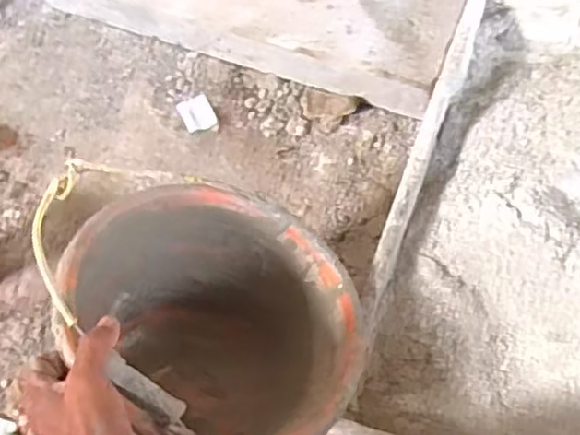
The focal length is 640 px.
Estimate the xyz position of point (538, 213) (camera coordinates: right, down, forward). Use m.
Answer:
(0.272, -0.005, 0.682)

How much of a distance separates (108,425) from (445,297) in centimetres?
37.8

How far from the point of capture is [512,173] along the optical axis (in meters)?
0.72

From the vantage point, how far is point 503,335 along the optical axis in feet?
2.16

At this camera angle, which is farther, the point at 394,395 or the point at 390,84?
the point at 390,84

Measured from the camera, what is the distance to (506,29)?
33.59 inches

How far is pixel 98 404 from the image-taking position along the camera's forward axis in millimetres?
452

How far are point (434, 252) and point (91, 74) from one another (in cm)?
55.3

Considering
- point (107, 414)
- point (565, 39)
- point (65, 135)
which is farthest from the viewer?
point (65, 135)

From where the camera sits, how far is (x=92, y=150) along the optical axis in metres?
0.90

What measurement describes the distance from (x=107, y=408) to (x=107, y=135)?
0.52m

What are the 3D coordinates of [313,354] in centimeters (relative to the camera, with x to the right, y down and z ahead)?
(2.6, 14.4, 67.5)

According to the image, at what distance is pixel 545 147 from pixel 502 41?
204 millimetres

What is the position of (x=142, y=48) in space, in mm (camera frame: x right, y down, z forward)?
(-208, -241, 945)

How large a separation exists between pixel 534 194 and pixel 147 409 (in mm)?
460

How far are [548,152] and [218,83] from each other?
459 millimetres

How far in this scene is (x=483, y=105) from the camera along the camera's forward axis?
0.80 meters

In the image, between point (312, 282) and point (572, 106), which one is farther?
point (572, 106)

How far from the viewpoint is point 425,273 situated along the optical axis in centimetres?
69.6

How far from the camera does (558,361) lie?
2.065ft

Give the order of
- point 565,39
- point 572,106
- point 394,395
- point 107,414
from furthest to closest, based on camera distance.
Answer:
point 565,39, point 572,106, point 394,395, point 107,414

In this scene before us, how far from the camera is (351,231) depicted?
0.82 metres

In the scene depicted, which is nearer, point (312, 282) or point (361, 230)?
point (312, 282)
